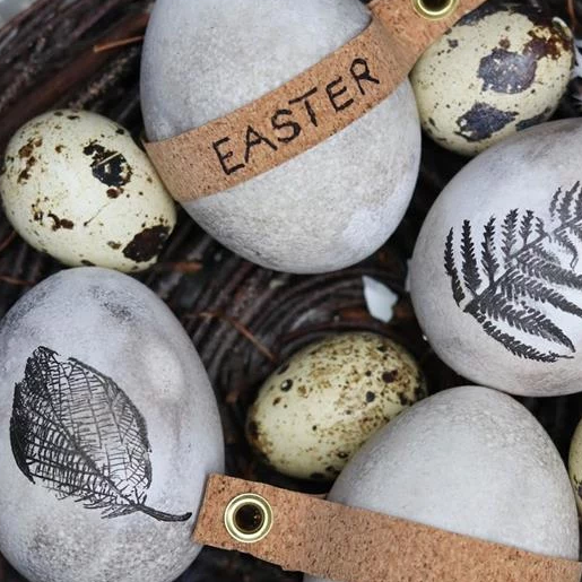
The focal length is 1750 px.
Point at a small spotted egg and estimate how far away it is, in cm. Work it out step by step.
Pixel: (330, 402)
Edges: (257, 452), (408, 353)
Apparent span = √((408 - 257)² + (452 - 353)²) = 181 px
True span ≈ 3.1 cm
Distance = focal length × true span / apparent span = 1750 × 3.1 / 181 = 30.0 cm
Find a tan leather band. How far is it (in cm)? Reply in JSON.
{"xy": [400, 557], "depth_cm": 27.9}
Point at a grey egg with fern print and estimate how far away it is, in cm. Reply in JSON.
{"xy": [565, 254], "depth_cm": 28.1}
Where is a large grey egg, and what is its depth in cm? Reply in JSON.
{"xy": [452, 492], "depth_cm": 28.0}
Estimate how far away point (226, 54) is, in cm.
28.2
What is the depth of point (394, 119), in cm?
29.1
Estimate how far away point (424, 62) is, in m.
0.303
